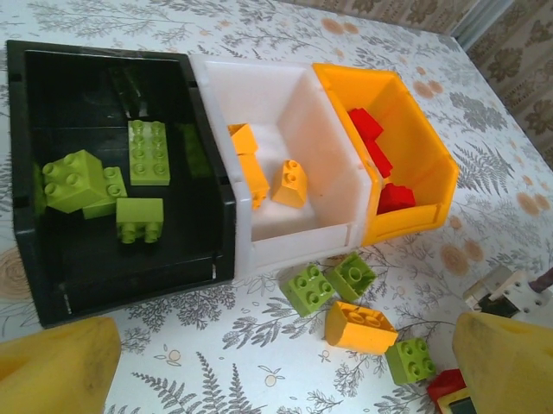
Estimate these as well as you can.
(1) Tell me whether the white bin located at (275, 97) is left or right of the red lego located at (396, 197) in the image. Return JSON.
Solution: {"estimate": "left"}
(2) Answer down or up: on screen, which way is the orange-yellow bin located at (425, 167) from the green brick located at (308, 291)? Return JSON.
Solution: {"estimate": "up"}
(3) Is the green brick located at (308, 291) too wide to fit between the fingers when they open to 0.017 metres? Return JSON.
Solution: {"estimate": true}
